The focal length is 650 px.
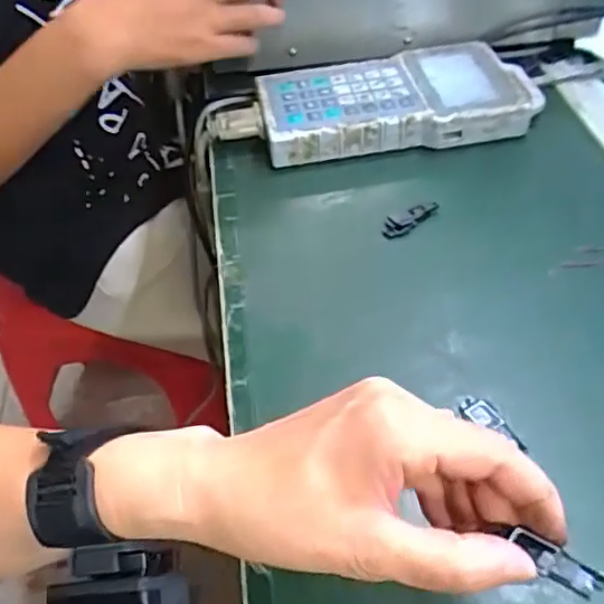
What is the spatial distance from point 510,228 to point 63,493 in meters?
0.319

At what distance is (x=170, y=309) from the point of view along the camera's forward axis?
68.8 cm

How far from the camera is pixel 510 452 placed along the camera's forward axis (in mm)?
234

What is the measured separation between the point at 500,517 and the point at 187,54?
0.394 metres

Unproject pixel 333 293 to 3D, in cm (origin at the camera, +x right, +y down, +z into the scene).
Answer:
(2.1, -0.6, 42.8)

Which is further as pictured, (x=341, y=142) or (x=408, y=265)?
(x=341, y=142)

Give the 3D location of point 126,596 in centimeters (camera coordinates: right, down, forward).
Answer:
(-7.2, 12.1, 27.0)

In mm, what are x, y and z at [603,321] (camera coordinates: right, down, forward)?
(180, 12, 389)

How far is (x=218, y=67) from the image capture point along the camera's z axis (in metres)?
0.553

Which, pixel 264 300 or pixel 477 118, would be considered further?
pixel 477 118

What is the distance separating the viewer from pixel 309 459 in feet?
0.763

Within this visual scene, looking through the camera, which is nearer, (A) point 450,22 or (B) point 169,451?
(B) point 169,451

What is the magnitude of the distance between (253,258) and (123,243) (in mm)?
296

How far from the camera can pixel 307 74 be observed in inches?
21.23

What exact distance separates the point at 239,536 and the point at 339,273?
0.226 m

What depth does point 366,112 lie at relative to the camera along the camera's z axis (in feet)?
1.630

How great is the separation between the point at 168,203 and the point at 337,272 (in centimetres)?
35.4

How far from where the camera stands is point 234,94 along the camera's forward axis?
54.4 cm

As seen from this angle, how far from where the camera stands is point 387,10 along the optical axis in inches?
21.59

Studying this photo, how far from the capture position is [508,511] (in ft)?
0.830

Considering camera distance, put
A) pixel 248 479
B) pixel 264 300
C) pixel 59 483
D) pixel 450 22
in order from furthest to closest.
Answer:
pixel 450 22 → pixel 264 300 → pixel 59 483 → pixel 248 479

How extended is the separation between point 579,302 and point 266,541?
25.8 centimetres

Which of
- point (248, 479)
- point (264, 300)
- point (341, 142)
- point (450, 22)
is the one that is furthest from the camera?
point (450, 22)
